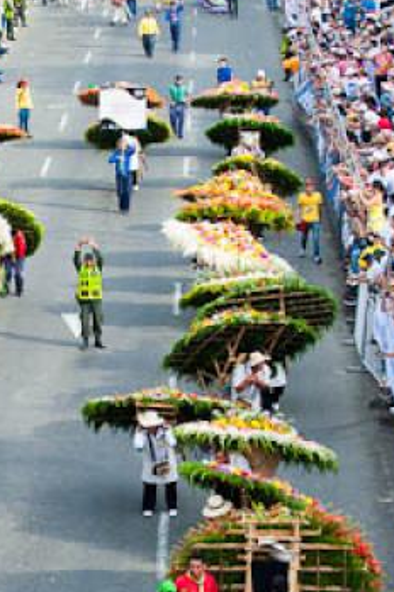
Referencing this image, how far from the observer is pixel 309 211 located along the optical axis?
133 feet

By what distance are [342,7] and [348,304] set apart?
78.4 feet

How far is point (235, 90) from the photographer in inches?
2005

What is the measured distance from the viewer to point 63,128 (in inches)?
2191

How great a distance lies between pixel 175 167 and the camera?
50.6 m

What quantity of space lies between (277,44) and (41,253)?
2565 cm

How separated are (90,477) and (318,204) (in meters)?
11.5

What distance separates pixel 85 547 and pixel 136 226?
59.2 ft

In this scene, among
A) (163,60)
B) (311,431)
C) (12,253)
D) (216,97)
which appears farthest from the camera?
(163,60)

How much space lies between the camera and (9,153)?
52.6 meters

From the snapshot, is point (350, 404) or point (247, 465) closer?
point (247, 465)

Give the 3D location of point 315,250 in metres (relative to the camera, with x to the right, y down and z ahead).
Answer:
(1.92, -0.74, 41.11)

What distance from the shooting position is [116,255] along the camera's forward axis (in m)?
42.9

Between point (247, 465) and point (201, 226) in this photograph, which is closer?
point (247, 465)

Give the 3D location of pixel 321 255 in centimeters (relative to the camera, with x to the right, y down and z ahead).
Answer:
(206, -67, 4180)

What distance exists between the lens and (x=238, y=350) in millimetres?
30940

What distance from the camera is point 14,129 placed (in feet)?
148

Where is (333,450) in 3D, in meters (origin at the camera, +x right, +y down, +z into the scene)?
(1.70, 1.92, 31.24)

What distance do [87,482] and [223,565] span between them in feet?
23.7

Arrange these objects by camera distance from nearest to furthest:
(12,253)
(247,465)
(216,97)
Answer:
(247,465) → (12,253) → (216,97)

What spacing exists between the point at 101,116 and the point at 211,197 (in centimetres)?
853

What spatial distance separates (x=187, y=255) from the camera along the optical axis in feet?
126

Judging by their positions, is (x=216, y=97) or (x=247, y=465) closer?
(x=247, y=465)
